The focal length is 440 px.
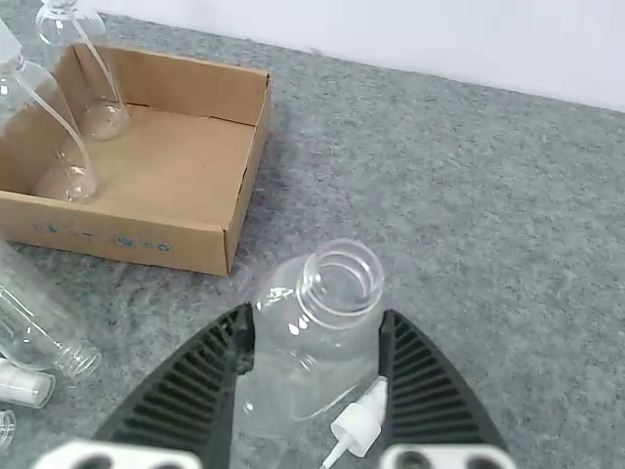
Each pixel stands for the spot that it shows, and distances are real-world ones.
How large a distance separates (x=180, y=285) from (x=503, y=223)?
0.255 meters

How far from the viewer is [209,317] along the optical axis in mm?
281

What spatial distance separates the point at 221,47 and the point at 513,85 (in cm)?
31.4

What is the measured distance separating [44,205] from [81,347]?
0.085 meters

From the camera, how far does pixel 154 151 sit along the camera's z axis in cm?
35.7

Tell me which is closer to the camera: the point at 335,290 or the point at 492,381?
the point at 335,290

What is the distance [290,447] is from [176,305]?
112 millimetres

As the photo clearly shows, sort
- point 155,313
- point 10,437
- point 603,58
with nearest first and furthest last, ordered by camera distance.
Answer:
1. point 10,437
2. point 155,313
3. point 603,58

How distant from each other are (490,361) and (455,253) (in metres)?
0.084

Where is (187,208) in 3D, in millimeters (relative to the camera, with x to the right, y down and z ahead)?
(-100, -20, 327)

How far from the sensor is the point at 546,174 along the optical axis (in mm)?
403

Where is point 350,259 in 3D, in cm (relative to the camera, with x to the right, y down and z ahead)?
(0.8, 0.7, 13.4)

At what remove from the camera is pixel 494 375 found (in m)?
0.282

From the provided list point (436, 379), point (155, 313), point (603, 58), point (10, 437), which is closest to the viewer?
point (436, 379)

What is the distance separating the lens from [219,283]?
11.66 inches

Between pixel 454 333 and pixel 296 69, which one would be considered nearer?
pixel 454 333

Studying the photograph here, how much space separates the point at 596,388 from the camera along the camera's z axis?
285mm

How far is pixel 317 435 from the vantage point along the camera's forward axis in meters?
0.247

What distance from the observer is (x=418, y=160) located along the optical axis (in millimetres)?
393

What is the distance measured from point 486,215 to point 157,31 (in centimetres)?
37.6

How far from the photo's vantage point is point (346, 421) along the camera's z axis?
9.51 inches

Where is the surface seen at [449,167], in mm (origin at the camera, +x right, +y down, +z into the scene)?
(114, -61, 393)

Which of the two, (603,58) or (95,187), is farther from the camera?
(603,58)
